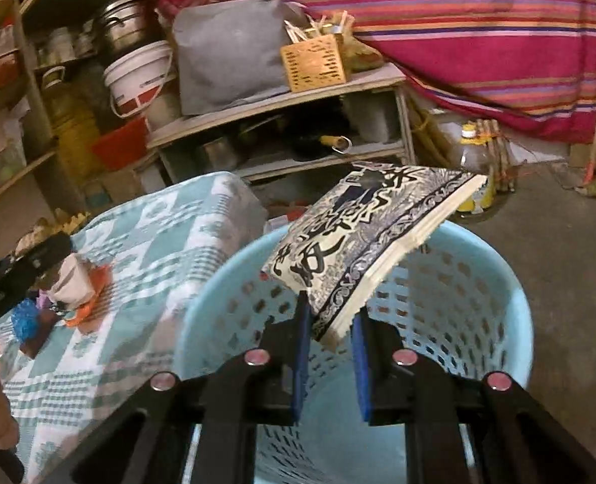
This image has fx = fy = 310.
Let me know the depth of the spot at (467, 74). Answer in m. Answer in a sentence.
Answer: From the viewpoint of this photo, the spot at (467, 74) is 0.849 meters away.
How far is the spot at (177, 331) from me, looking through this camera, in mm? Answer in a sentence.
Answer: The camera sees the spot at (177, 331) at a depth of 250 millimeters.
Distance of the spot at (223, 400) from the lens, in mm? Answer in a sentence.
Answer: Relative to the camera, the spot at (223, 400) sits at a depth of 65 millimeters.
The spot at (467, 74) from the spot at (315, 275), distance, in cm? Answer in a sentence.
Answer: Going straight from the spot at (467, 74) to the spot at (315, 275) covers 110.3 centimeters.
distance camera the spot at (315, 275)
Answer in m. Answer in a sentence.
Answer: Measured from the camera, the spot at (315, 275) is 0.125 meters away.
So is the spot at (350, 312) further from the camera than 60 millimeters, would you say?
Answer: Yes.
